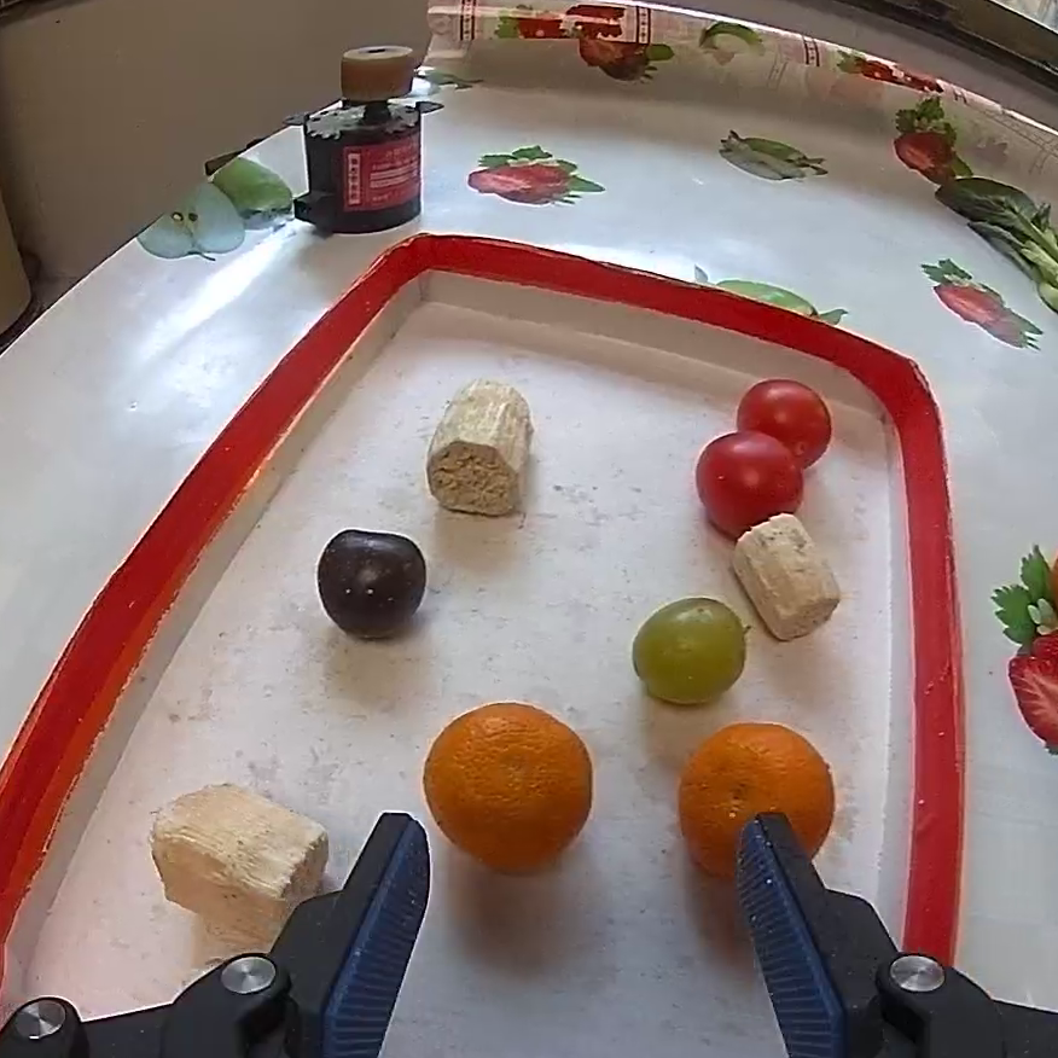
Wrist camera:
Q1. Is the measured width of the green fruit seen at (689, 650) above 0.48 inches? (yes/no)
A1. yes

Q2. Imagine someone sliding the red-rimmed tray seen at (934, 571) over to the red label. Right or left, in the image?
A2. left

Q3. In the robot's view, is the dark plum narrower than 0.63 inches? (yes/no)
A3. no

Q4. To get to the dark plum, must the red-rimmed tray seen at (934, 571) move right or left in the picture?
A4. left

Q5. Locate the red label first; is the green fruit seen at (689, 650) on its left or right side in the image?
A5. right

